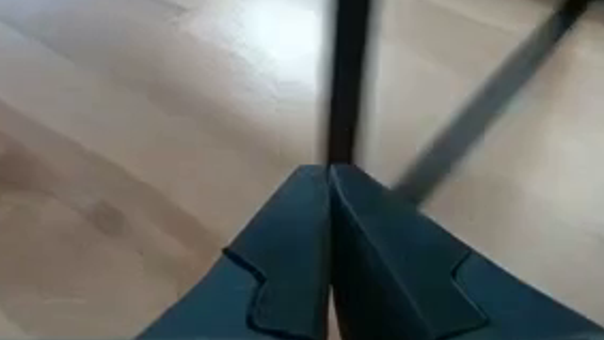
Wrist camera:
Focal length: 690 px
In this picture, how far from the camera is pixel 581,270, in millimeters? Roughly 202 mm.
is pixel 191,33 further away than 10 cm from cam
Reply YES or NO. YES.
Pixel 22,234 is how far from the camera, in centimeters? Roughly 20.6 cm.
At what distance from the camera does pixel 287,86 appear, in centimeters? Roughly 26.2 cm.
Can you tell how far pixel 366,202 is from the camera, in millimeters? Roughly 92 mm.
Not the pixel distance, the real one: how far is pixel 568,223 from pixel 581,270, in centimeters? Roughly 1.7 cm.
